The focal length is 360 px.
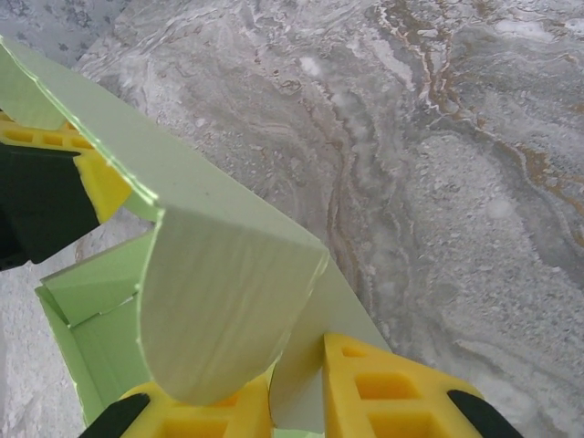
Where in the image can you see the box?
[296,393]

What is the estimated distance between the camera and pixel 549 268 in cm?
16.7

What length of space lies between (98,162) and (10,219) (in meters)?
0.04

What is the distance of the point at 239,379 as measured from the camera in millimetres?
62

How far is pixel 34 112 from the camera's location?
0.15 m

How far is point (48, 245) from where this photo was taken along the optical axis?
15.9 cm

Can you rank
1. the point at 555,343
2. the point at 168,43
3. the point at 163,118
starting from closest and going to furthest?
the point at 555,343 → the point at 163,118 → the point at 168,43

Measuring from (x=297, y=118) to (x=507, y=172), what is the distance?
6.18 inches

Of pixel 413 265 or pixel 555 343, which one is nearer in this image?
pixel 555 343

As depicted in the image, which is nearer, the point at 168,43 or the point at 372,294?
the point at 372,294

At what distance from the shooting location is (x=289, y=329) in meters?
0.07

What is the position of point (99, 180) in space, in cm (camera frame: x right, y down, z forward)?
(-8.5, -1.7, 15.6)

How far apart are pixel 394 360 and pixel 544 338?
122 millimetres

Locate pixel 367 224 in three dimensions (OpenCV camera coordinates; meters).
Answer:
(0.045, 0.003, 0.218)

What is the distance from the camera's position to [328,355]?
0.257 feet

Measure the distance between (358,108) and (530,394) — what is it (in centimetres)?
20.1

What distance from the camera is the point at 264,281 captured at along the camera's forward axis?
55 millimetres

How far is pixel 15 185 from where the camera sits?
139mm
